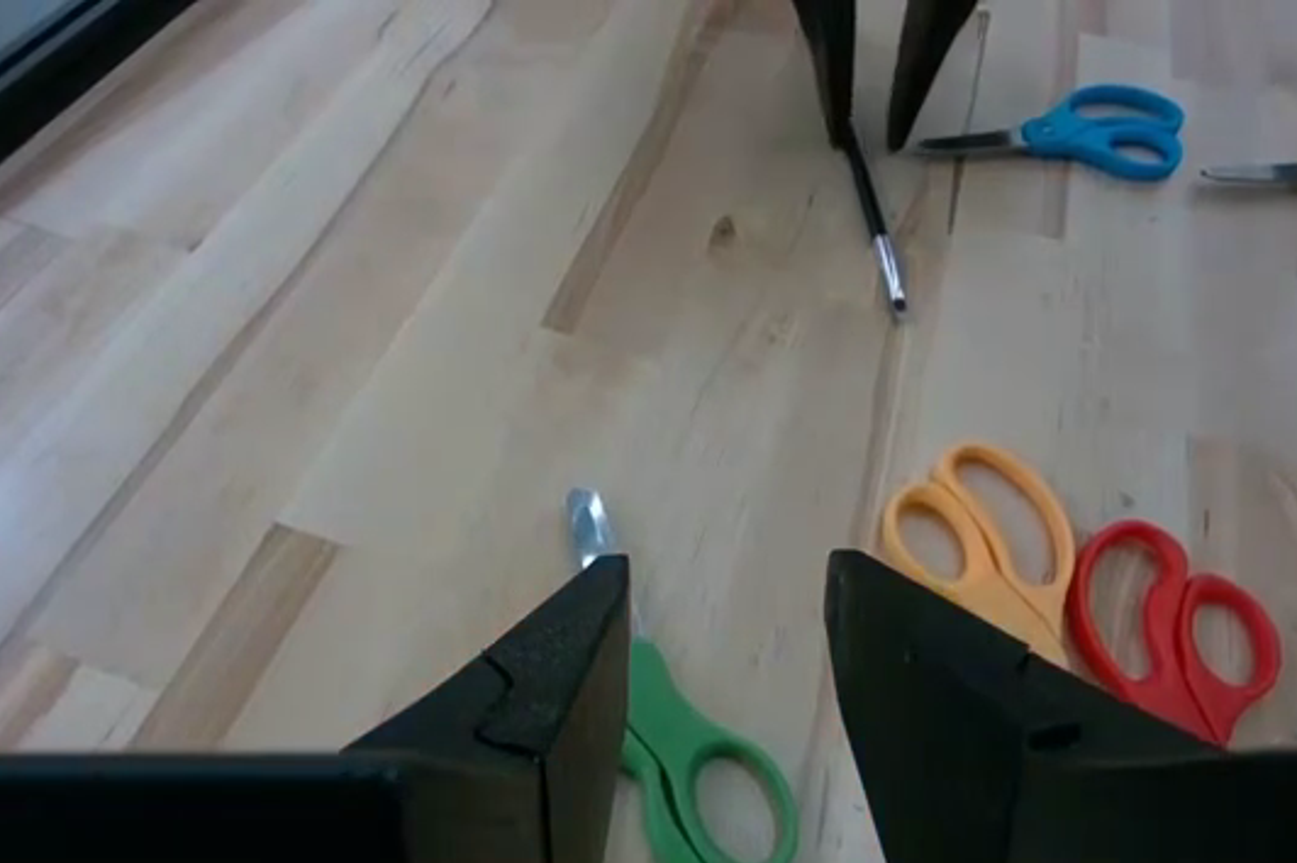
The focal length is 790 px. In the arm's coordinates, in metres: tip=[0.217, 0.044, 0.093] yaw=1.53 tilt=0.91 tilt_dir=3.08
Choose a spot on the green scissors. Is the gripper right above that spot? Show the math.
Green scissors: pixel (688, 769)
Where the gripper would land: (684, 745)
Gap right in the picture ~ 0.001 m
Gap up in the picture ~ -0.006 m
Picture right, in the arm's axes = (cos(yaw), sin(yaw)) = (cos(1.53), sin(1.53)) = (0.041, 0.999)
Picture up, in the arm's axes = (-sin(yaw), cos(yaw)) = (-0.999, 0.041)
Move = gap right * picture right + gap up * picture up = 0.001 * (0.041, 0.999) + (-0.006) * (-0.999, 0.041) = (0.006, 0.001) m
Goal = tip + move = (0.217, 0.044) + (0.006, 0.001) = (0.223, 0.045) m
Length of the move = sqrt(0.006**2 + 0.001**2) = 0.006 m
Lined up (within 0.02 m)? 0.006 < 0.02, so yes
